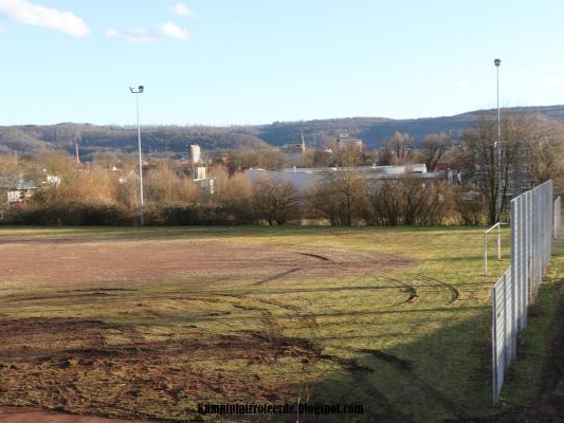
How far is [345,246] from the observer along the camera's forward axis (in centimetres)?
2757

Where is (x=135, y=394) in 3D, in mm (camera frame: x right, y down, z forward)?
(-2069, 2602, 8549)

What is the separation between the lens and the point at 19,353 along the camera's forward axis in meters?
10.9

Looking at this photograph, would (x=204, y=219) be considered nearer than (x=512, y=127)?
No

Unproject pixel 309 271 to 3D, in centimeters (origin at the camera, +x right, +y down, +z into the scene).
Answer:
(92, 200, 2017)

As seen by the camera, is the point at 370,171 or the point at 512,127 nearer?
the point at 512,127

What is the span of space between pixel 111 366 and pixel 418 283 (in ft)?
31.3

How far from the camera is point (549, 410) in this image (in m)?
7.56

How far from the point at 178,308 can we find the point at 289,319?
10.3 feet

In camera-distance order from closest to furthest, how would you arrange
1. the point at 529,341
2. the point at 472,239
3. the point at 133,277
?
1. the point at 529,341
2. the point at 133,277
3. the point at 472,239

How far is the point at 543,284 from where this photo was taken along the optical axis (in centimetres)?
1611

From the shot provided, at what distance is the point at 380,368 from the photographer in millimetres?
9371

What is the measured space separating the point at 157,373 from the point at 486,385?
194 inches

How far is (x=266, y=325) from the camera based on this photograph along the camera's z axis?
41.0 feet

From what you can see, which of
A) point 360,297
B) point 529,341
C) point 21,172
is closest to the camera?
point 529,341

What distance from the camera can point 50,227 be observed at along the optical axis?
46.5 m

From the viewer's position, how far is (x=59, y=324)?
13.2 m

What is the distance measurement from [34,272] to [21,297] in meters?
5.67

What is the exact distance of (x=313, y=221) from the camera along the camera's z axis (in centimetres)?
4332

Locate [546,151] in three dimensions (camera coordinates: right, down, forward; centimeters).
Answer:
(1627, -368, 3717)

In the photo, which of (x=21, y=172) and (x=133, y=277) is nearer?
(x=133, y=277)

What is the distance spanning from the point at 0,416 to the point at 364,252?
18594mm

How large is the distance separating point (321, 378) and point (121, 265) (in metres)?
15.8
